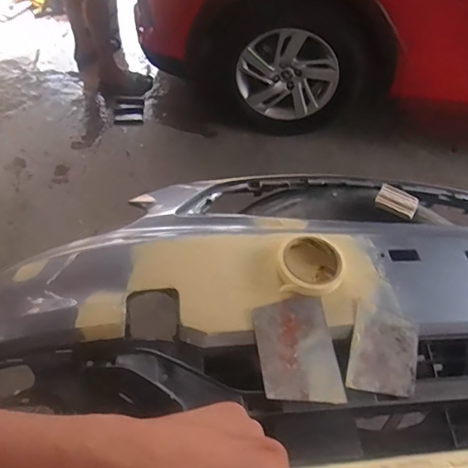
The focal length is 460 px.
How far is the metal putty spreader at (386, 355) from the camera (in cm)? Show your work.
Edges: (389, 311), (376, 394)
True size ≈ 11.0 cm
Size in pixels = sqrt((389 - 376)^2 + (394 - 311)^2) = 84 px
Depth = focal length * true size / size in pixels = 460 * 11.0 / 84 = 60.2 cm
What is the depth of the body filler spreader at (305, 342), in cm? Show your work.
Edges: (295, 294), (317, 402)
True size ≈ 14.0 cm
Size in pixels = sqrt((317 - 295)^2 + (402 - 294)^2) = 110 px
Depth = focal length * true size / size in pixels = 460 * 14.0 / 110 = 58.5 cm
